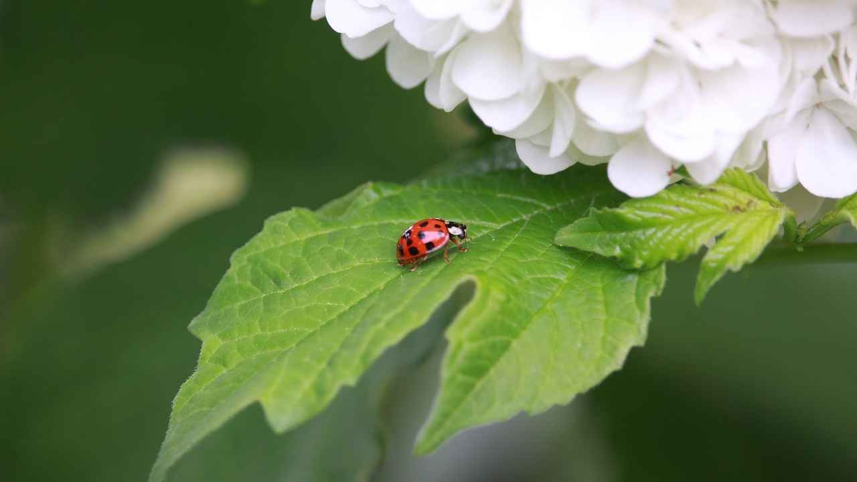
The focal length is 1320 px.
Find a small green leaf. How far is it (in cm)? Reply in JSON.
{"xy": [686, 227], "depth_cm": 11.8}
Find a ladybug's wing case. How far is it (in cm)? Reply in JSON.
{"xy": [422, 240], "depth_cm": 12.6}
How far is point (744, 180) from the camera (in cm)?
12.2
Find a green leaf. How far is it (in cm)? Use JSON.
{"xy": [377, 301], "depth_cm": 12.1}
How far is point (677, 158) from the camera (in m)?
0.114
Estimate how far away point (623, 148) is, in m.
0.119
